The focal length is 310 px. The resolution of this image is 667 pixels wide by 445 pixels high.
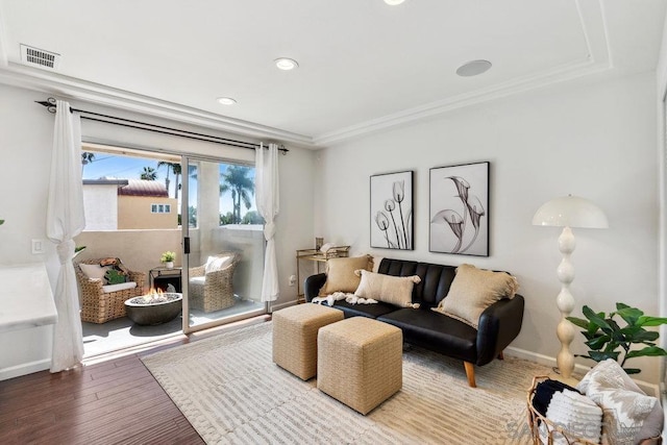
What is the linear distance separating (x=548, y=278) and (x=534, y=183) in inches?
34.1

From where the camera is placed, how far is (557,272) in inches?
101

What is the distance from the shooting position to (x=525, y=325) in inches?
113

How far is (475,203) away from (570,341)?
141 cm

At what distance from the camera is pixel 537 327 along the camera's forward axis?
2.81 meters

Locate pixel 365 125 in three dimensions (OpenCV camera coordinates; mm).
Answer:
(406, -1237, 3912)

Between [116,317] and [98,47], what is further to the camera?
[116,317]

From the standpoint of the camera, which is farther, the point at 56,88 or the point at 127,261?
the point at 127,261

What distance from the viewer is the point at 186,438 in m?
1.89

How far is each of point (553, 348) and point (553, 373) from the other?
235mm

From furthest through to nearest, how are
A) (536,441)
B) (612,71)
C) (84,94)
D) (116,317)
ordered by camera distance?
(116,317) > (84,94) > (612,71) > (536,441)

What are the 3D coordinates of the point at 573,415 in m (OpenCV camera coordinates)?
(0.98, 0.79, 1.25)

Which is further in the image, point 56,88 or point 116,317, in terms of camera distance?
point 116,317

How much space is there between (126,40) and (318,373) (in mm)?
2718

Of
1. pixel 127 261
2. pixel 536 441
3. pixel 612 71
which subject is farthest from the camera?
pixel 127 261

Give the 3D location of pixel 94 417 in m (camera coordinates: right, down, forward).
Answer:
(-1.64, 1.33, 2.10)

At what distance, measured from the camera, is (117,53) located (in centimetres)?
222

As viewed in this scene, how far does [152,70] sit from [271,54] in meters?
1.03

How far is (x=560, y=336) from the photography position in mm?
2447

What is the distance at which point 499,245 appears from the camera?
119 inches

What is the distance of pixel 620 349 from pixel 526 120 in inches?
81.1

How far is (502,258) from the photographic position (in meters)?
3.01

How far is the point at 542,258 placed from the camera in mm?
2783
